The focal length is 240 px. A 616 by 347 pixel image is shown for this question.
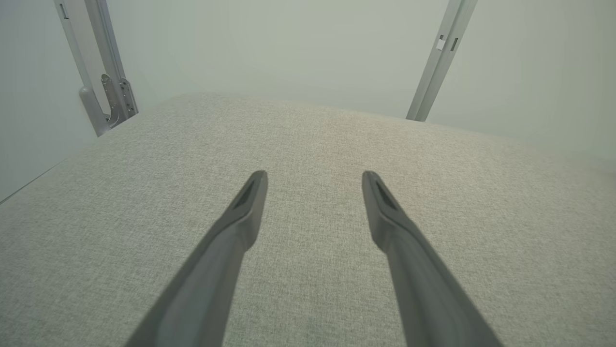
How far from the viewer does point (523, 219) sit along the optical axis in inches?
9.83

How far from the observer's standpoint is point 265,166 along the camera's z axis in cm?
26.9

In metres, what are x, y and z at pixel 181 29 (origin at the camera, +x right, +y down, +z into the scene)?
(-0.349, -0.398, 0.631)

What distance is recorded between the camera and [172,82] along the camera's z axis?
73.5cm

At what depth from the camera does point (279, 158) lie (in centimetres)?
28.2

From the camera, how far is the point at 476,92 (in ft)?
2.28

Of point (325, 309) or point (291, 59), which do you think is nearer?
point (325, 309)

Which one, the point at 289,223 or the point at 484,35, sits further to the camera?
the point at 484,35

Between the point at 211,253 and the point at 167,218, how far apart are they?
16.6 cm

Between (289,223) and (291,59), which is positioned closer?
(289,223)

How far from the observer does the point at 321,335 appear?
0.512 feet

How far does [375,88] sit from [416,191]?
53.3cm

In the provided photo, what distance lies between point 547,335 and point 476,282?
0.06m

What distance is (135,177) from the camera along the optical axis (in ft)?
0.79

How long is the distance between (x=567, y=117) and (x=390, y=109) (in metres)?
0.58

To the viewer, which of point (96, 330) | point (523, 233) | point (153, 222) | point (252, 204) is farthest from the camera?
point (523, 233)

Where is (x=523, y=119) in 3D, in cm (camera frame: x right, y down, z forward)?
(70.4, -17.5, 74.4)

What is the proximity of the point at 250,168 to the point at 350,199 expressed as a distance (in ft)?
0.37

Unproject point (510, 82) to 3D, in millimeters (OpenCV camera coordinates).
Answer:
(594, -267, 666)

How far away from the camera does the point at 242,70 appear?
697mm

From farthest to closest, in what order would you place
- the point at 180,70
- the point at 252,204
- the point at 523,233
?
the point at 180,70 > the point at 523,233 > the point at 252,204

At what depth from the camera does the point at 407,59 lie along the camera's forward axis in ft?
2.13

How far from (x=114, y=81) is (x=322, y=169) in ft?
2.73
